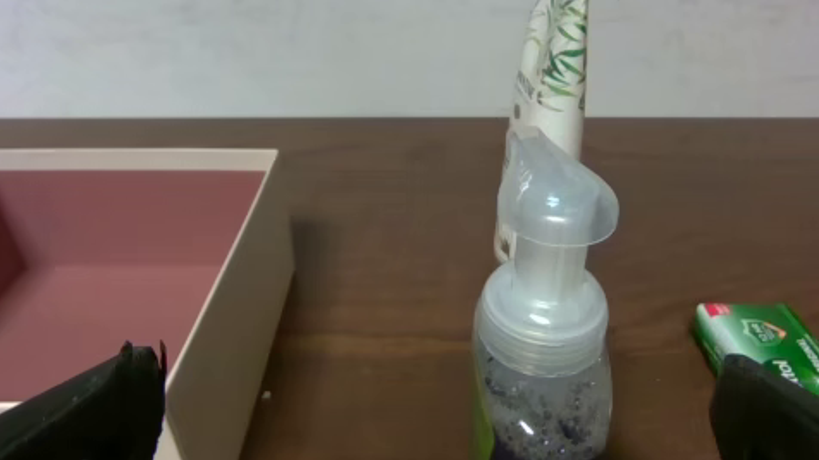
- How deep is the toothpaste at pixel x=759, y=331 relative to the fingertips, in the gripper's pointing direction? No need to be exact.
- 17 cm.
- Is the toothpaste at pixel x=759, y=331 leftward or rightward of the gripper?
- Right.
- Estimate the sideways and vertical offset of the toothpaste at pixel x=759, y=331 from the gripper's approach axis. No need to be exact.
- 17 cm to the right, then 12 cm down.
